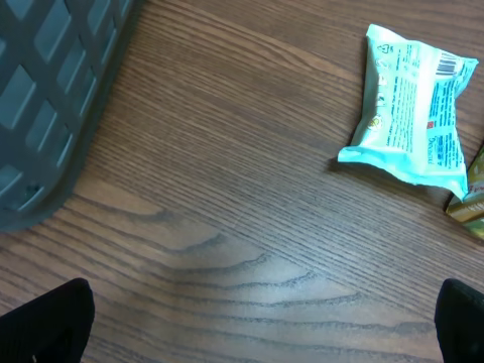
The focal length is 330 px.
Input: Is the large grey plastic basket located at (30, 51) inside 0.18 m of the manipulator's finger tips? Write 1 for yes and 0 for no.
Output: 1
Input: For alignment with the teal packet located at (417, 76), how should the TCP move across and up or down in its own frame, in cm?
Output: 11.4 to the right, then 3.8 up
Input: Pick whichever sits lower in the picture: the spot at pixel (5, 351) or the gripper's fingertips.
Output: the spot at pixel (5, 351)
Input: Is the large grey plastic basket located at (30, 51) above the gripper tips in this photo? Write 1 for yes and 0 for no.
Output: 1
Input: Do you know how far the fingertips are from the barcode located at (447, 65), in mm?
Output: 235
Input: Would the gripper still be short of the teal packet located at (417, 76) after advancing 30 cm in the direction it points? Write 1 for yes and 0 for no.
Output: 0
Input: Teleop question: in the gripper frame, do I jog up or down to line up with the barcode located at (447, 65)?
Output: up
